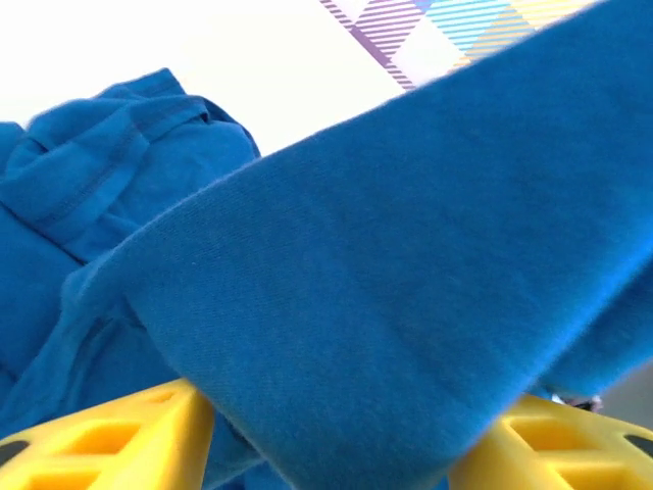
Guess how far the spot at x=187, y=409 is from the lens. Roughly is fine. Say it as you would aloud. seventy-eight millimetres
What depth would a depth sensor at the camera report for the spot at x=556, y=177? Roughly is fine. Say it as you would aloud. sixty-one millimetres
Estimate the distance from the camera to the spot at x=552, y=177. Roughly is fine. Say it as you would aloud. sixty-one millimetres
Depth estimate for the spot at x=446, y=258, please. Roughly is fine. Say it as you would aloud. sixty-six millimetres
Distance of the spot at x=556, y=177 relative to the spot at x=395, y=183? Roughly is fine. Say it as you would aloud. twenty-four millimetres
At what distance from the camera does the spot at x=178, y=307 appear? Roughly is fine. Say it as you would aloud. seventy-nine millimetres
